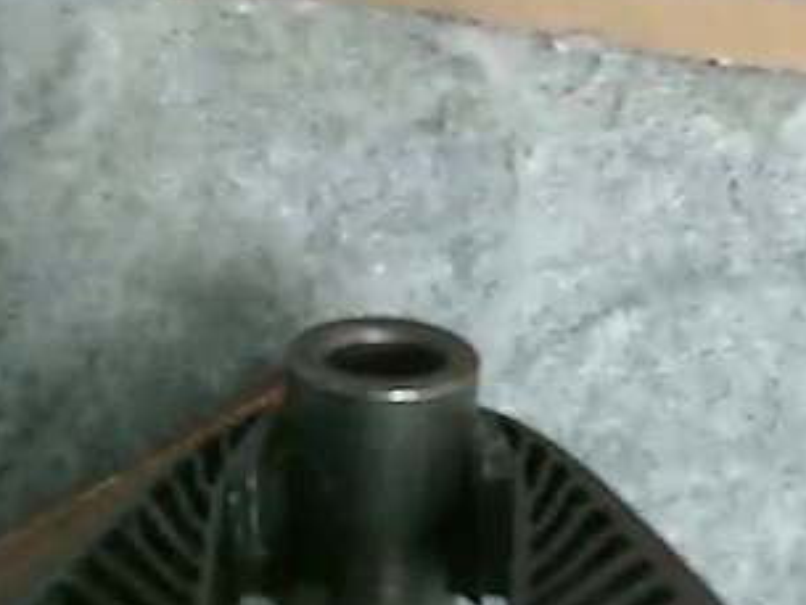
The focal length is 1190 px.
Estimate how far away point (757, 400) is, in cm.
15.7
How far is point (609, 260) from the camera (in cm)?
16.4
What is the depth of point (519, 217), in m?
0.166
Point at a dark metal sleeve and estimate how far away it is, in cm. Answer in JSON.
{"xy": [371, 442], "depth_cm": 11.1}
